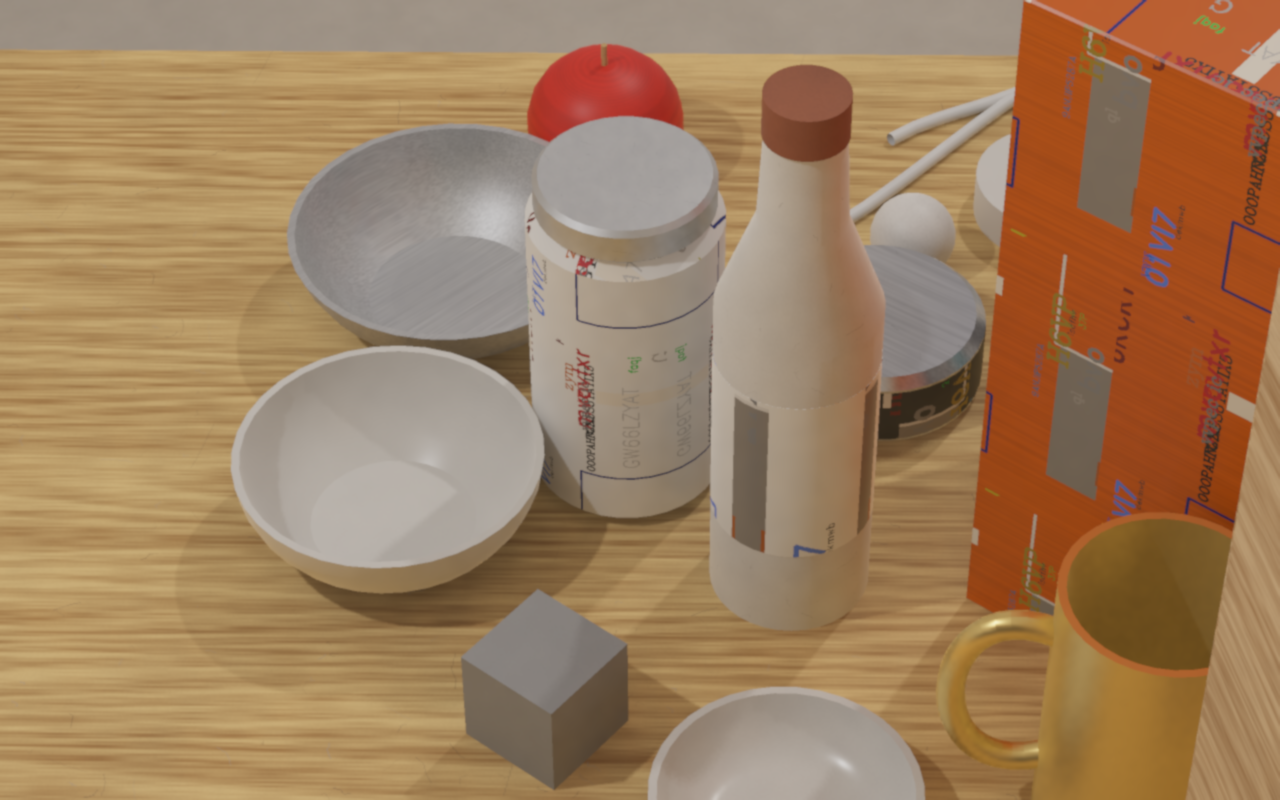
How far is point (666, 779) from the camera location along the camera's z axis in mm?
1133

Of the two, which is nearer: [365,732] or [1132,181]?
[1132,181]

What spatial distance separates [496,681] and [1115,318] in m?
0.250

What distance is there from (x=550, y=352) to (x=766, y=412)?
0.342 feet

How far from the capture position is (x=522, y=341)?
4.205ft

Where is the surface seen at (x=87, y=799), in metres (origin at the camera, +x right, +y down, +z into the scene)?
(-0.196, 0.141, 1.150)

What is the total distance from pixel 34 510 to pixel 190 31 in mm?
1592

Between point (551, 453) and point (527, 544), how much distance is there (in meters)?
0.036

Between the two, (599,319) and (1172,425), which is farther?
(599,319)

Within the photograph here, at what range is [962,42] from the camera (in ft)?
9.113

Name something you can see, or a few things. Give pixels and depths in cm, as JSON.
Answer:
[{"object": "bowl", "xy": [388, 467], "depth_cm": 126.1}]

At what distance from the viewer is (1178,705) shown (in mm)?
1048

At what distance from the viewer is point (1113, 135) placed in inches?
40.50

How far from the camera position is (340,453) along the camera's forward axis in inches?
49.62

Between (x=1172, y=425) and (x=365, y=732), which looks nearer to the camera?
(x=1172, y=425)

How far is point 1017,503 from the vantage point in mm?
1164

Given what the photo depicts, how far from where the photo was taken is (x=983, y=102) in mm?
1418

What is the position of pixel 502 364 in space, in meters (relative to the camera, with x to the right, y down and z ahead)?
(-0.055, -0.014, 1.309)
